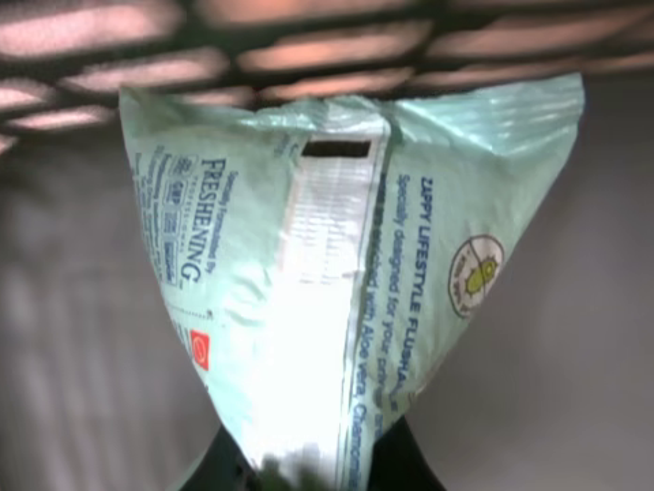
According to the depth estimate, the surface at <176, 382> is 148 mm from the camera.
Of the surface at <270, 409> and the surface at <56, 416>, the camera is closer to the surface at <270, 409>.
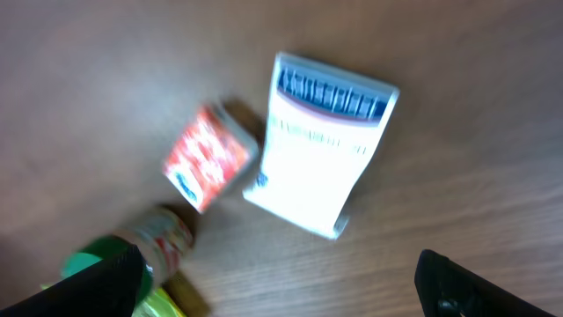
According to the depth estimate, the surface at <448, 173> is 200 mm from the camera.
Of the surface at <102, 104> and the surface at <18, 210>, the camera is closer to the surface at <102, 104>.
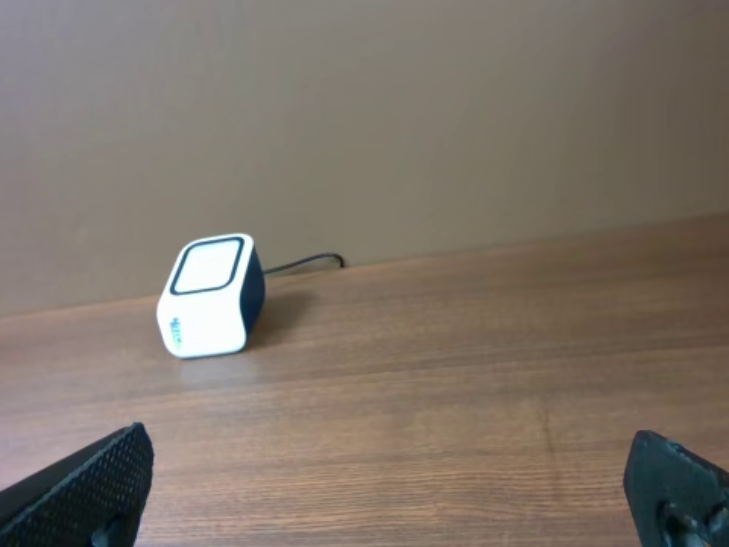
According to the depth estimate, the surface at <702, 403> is 321 mm from the camera.
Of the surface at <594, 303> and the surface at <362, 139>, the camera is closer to the surface at <594, 303>.
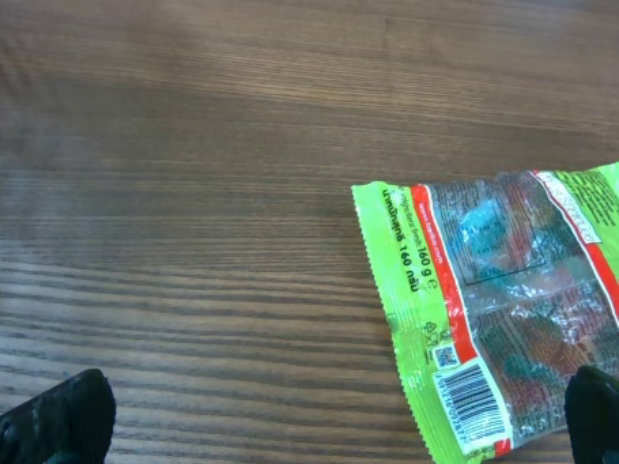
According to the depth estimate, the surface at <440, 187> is 223 mm from the camera.
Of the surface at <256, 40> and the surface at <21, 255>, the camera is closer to the surface at <21, 255>.
